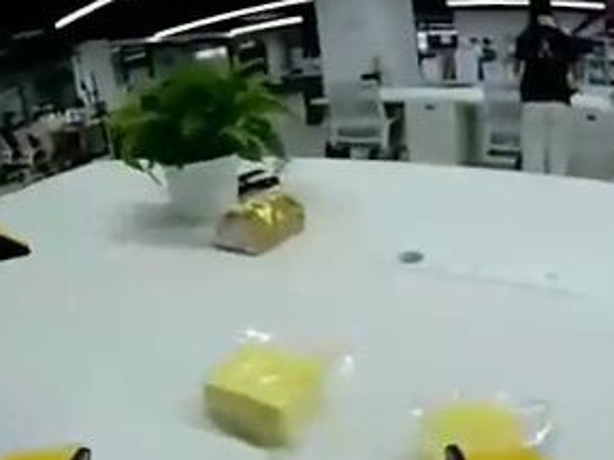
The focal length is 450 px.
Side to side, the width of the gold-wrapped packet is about 9cm.
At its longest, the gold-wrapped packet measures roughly 16cm.
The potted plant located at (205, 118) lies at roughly 82cm from the camera.
